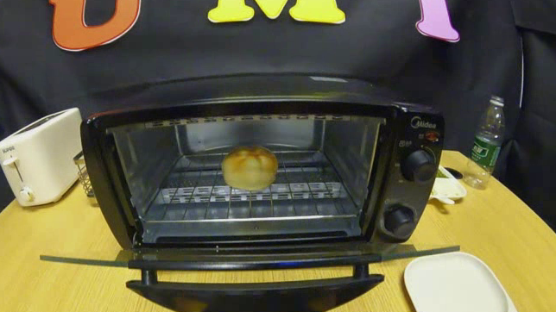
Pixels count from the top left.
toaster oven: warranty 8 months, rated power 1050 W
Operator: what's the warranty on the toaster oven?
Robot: 8 months
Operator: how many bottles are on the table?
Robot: There's one bottle, on the right.
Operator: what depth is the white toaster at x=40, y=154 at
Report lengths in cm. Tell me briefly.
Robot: Close to 33.3 centimetres.
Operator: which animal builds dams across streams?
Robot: the beaver
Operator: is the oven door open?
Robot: yes, it's folded down
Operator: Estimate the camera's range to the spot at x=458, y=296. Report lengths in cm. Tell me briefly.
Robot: Approximately 20.2 centimetres.
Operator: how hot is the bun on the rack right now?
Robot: Can't tell its temperature from a photo.
